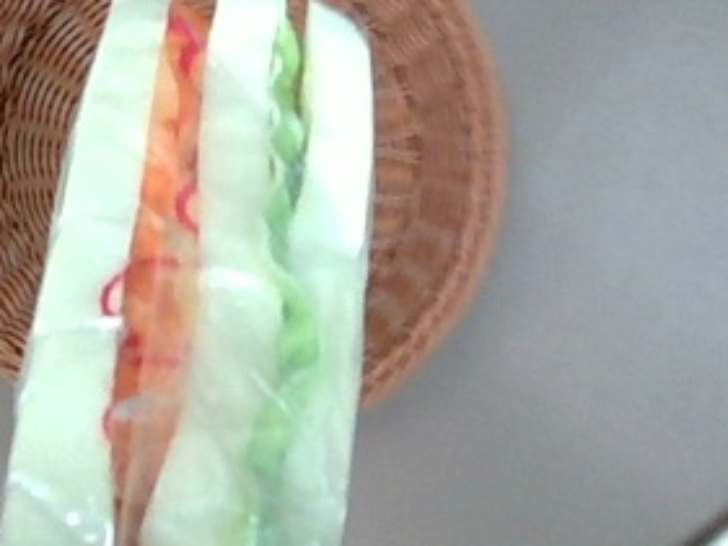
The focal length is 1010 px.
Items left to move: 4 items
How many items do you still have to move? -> 4 items.
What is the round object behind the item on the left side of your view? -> It is a brown woven basket.
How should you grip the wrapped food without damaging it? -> Hold it gently with light, even pressure, because the soft bread can easily be squashed.
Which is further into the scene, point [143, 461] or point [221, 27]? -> point [221, 27]
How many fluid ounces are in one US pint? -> There are 16 US fluid ounces in one US pint.
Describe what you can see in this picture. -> A plastic-wrapped sandwich with white bread and orange and green fillings is in front of a round brown woven basket on a plain grey surface.
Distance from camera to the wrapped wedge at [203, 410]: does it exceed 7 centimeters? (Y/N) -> Y
